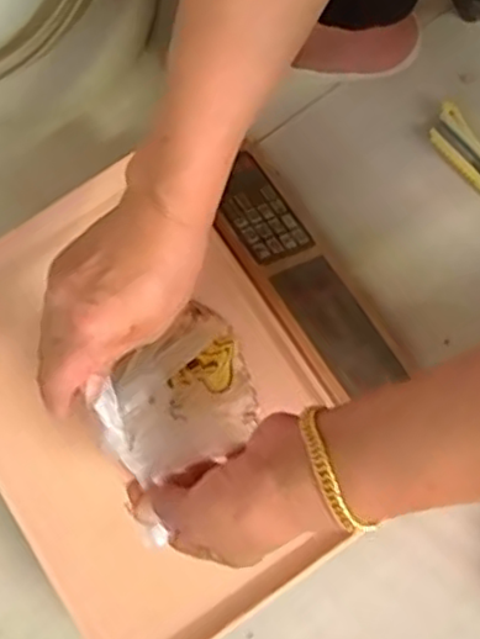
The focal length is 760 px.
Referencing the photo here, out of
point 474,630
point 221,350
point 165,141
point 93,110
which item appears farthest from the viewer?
point 93,110

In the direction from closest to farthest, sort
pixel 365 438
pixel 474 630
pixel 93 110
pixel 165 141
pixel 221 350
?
pixel 365 438 < pixel 165 141 < pixel 221 350 < pixel 474 630 < pixel 93 110

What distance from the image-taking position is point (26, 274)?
611mm

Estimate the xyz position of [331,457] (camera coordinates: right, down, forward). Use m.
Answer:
(0.043, 0.063, 0.361)

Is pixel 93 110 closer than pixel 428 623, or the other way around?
pixel 428 623

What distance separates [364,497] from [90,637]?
0.31m

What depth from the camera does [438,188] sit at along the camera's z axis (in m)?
0.69

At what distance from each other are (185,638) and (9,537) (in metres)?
0.22

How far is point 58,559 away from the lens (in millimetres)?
593

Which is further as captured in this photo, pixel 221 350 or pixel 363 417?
pixel 221 350

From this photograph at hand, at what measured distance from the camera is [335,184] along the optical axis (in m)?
0.70

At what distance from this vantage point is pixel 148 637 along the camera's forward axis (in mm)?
566

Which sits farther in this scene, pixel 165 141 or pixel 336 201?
pixel 336 201

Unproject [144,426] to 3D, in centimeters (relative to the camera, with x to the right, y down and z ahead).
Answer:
(-5.4, 6.1, 46.0)

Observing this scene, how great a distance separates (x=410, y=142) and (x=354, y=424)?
42.2cm

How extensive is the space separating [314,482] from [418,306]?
0.35 m

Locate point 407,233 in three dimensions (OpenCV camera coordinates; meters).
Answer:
(0.156, -0.079, 0.688)

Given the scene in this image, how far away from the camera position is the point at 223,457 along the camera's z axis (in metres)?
0.49

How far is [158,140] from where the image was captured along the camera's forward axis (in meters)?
0.40

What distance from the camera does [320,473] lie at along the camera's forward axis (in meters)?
0.36

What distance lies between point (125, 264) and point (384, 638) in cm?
42.6

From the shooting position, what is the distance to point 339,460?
35.6 centimetres

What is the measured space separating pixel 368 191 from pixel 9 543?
444 millimetres
